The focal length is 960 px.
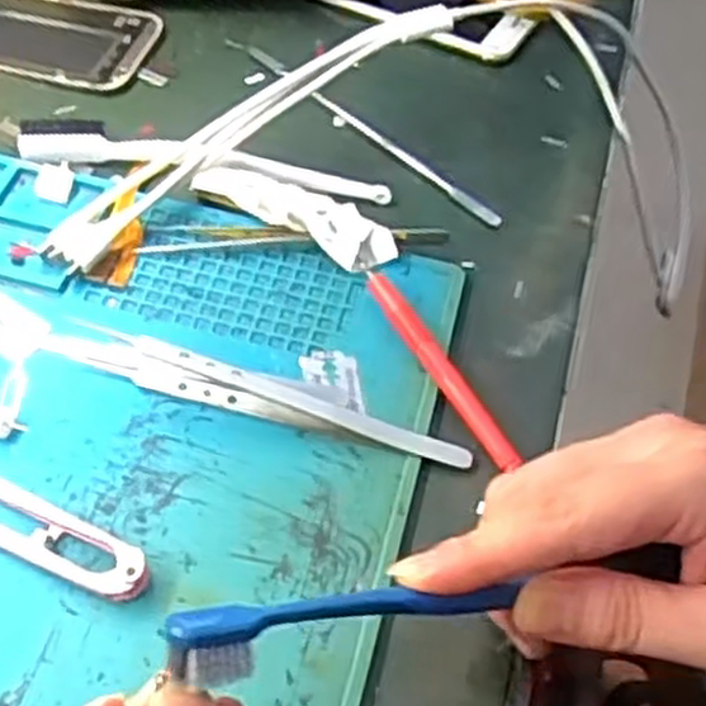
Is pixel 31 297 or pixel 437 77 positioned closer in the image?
pixel 31 297

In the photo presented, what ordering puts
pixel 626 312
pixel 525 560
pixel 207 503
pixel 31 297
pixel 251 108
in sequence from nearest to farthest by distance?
pixel 525 560 < pixel 207 503 < pixel 31 297 < pixel 251 108 < pixel 626 312

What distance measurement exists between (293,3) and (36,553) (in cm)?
35.8

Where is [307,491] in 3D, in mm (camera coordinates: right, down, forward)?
(-17, 50, 344)

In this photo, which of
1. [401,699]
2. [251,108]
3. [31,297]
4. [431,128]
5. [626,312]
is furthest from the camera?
[626,312]

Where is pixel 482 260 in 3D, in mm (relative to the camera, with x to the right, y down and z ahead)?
(56, -40, 434)

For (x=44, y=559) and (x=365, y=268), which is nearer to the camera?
(x=44, y=559)

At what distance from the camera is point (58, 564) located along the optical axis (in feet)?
1.009

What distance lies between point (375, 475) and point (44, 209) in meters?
0.196

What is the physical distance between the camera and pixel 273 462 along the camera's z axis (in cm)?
35.1

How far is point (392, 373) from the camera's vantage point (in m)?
0.382

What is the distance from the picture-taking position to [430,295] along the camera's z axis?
1.356ft

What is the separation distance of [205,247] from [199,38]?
16.6cm

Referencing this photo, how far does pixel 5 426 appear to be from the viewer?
0.342 m

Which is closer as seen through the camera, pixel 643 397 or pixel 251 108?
pixel 251 108

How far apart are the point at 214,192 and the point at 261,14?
154 mm

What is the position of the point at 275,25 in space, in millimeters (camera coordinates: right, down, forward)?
(-43, -177, 539)

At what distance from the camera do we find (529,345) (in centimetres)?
40.2

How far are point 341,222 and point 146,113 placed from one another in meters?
0.131

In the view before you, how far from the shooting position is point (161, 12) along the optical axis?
0.528 metres

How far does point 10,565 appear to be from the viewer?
311mm

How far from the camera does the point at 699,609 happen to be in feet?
0.854
